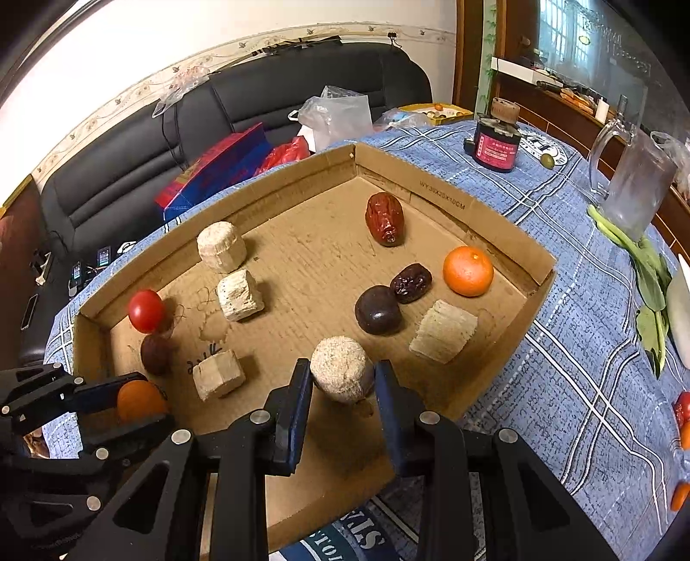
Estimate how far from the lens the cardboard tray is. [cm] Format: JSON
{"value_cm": 16.6}
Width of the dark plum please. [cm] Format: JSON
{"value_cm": 2.4}
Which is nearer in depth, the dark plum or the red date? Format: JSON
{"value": "dark plum"}
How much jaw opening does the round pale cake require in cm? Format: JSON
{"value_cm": 3.1}
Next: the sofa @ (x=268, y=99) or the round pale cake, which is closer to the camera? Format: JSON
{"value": "round pale cake"}
